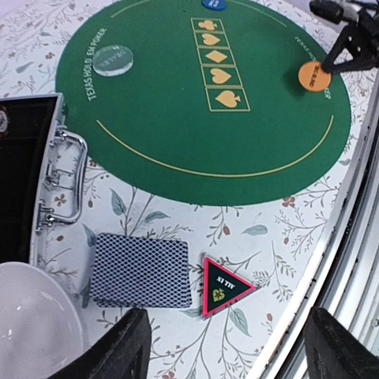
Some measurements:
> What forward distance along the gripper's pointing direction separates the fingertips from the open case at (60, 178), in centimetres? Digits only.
17.5
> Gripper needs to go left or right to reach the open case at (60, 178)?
left
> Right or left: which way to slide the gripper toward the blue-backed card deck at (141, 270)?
left
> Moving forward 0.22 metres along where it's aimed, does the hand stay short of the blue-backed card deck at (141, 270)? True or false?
false
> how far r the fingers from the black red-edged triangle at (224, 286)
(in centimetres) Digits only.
16.8
